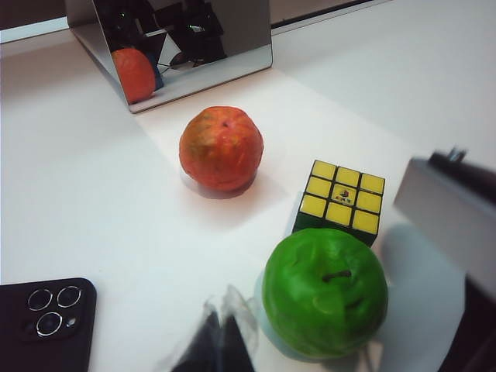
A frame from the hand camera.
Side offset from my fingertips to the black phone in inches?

5.4 left

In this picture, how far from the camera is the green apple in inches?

7.8

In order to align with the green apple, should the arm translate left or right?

right

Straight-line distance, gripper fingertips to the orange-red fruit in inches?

7.9

